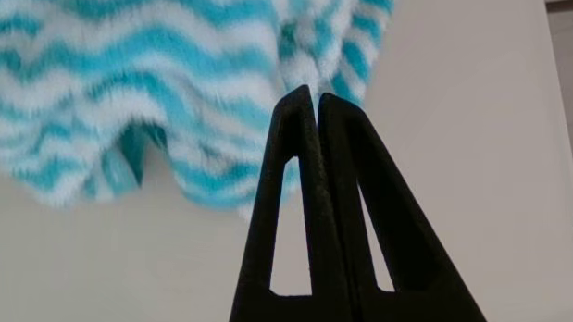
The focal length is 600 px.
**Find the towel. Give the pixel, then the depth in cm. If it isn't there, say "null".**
[101, 2], 20 centimetres

